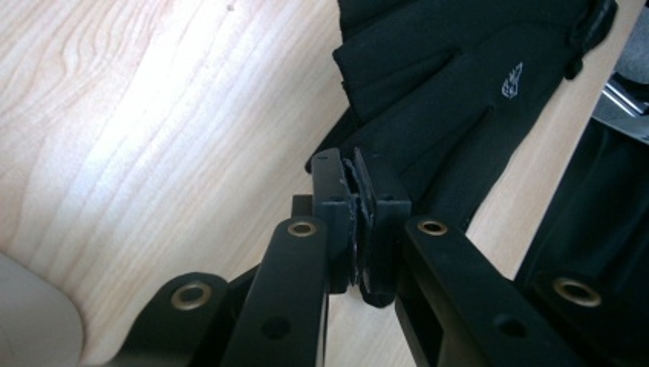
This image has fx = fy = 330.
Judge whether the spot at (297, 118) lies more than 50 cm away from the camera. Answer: Nope.
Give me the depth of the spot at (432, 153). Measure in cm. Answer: 18.4
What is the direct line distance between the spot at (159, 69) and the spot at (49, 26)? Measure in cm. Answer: 6.1
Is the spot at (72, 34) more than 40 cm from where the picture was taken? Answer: Nope.
